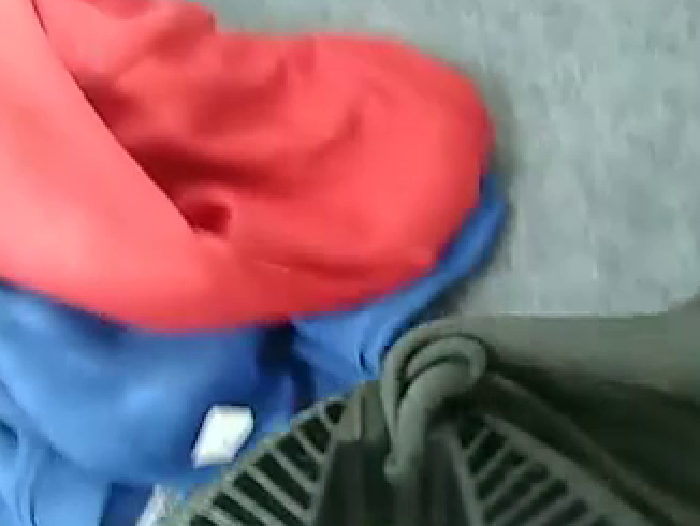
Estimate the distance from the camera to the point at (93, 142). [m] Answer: Approx. 0.280m
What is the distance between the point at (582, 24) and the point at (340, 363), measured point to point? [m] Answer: Approx. 0.169m
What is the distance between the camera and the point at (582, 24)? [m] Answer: Approx. 0.375m
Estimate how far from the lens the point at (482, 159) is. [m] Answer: Approx. 0.339m
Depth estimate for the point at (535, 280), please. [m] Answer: Approx. 0.346m
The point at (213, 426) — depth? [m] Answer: Approx. 0.303m
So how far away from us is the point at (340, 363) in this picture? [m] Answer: Approx. 0.317m
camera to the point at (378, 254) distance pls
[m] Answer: Approx. 0.304m
